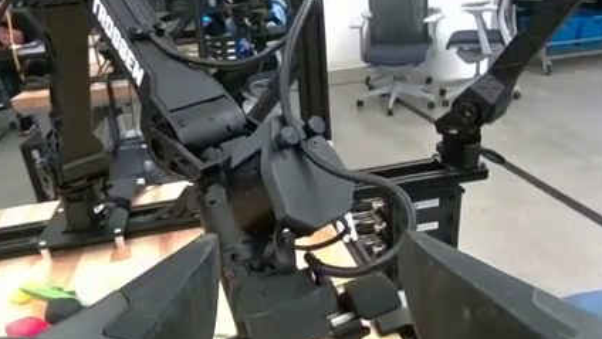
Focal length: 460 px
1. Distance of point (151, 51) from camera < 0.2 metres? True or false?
False
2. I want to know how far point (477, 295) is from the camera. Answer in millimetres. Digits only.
75
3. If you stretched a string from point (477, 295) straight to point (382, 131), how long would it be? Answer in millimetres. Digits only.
3423
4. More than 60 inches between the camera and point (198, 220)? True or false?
False
